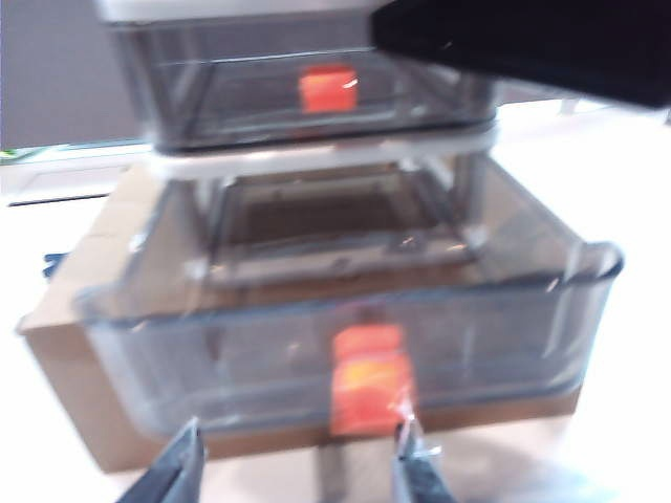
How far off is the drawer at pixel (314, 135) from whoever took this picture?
About 17.2 cm

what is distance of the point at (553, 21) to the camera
About 11.7 cm

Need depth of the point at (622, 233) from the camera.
About 40.7 cm

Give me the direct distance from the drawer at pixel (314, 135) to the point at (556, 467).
About 18.6 cm

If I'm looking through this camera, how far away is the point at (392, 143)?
About 17.2 cm

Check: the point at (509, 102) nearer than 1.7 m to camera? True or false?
True

